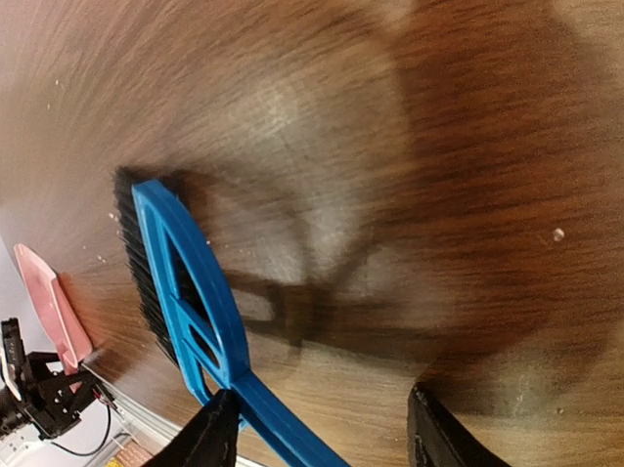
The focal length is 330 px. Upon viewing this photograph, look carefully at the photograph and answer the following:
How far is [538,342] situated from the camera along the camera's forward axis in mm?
64

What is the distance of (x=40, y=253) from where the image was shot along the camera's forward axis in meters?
0.26

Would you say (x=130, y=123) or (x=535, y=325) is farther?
(x=130, y=123)

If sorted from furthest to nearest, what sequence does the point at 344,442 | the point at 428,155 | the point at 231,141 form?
the point at 344,442 > the point at 231,141 > the point at 428,155

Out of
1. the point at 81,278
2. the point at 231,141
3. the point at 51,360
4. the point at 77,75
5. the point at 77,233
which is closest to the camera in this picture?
the point at 231,141

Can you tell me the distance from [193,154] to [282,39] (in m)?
0.04

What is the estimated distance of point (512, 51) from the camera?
0.04 m

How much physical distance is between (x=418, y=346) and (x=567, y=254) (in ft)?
0.15

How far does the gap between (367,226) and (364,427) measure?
0.09 meters

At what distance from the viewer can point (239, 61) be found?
6.9cm

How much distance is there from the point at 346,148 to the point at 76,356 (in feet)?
1.25

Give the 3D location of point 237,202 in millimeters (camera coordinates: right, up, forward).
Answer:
(-21, 8, 90)

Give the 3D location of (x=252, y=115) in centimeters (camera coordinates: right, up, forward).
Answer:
(-1.4, 2.8, 7.4)

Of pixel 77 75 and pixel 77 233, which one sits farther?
pixel 77 233

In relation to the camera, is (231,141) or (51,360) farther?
(51,360)

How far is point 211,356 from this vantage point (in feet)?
0.36

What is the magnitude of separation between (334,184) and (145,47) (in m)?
0.07

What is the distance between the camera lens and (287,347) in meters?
0.11

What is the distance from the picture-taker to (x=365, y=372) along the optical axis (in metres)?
0.10

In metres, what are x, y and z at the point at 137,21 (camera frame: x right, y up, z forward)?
(-0.054, 0.064, 0.077)

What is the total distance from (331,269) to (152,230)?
5.8 centimetres

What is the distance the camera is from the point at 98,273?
17.6 cm

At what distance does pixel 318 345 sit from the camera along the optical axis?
101 millimetres
